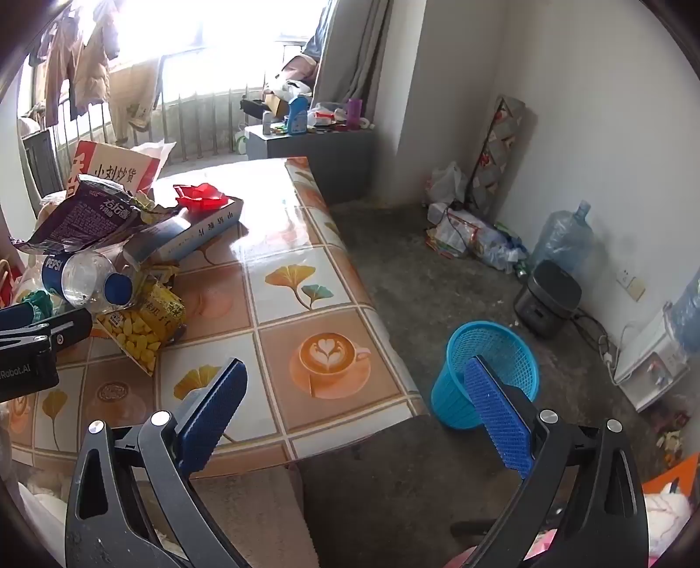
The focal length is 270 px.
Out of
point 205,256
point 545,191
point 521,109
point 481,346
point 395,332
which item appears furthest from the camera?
point 545,191

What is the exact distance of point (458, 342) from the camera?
0.609m

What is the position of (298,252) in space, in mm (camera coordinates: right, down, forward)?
(-66, -40, 300)

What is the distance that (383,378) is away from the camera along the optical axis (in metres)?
0.202

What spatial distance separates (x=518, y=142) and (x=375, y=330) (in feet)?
4.977

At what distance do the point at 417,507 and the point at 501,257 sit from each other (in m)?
1.080

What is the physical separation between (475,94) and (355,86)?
68.1 centimetres

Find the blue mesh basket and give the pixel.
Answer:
(486, 350)

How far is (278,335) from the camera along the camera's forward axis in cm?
21.9

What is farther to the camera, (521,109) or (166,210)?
(521,109)

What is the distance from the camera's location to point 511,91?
1024mm

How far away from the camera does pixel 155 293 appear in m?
0.192

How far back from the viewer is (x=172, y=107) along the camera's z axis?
1.439 m

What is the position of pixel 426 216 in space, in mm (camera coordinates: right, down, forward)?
(385, -399, 1417)

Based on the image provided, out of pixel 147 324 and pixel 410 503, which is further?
pixel 410 503

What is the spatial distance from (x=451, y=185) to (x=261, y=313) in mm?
1384

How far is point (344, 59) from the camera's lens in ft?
3.450

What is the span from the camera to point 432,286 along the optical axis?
3.312 feet
